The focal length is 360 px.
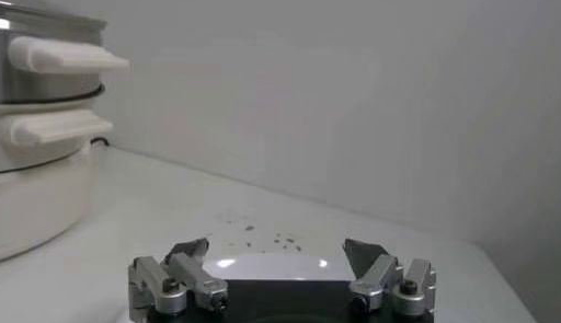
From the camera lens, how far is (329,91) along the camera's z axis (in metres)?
0.554

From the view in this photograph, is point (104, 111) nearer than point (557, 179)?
No

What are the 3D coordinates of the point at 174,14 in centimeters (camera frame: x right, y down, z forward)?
(-17.3, -23.9, 57.4)

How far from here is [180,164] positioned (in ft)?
2.073

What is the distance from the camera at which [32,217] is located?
0.309 meters

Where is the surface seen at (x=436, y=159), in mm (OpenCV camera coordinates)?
(233, -3, 550)

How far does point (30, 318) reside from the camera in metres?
0.262

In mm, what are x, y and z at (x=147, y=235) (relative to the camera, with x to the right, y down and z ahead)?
(-153, 85, 401)

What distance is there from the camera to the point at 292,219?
52.1 centimetres

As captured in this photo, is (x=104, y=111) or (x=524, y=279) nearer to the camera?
(x=524, y=279)

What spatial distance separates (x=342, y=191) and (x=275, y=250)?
0.198 m

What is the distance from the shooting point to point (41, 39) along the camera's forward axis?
0.871 feet

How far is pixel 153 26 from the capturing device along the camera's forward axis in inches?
23.06

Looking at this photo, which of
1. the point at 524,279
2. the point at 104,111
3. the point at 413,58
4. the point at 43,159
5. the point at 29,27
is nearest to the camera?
the point at 29,27

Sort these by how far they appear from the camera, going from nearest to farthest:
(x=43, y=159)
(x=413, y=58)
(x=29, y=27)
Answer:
(x=29, y=27) < (x=43, y=159) < (x=413, y=58)

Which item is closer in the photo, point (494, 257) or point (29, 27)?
point (29, 27)

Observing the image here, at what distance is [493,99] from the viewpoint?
514 mm

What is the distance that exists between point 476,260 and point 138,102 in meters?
0.590

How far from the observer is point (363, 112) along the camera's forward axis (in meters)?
0.552

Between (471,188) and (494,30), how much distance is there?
0.736ft

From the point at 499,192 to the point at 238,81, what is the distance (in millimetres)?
429

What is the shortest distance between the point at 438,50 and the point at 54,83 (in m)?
0.476

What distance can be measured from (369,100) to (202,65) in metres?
0.273
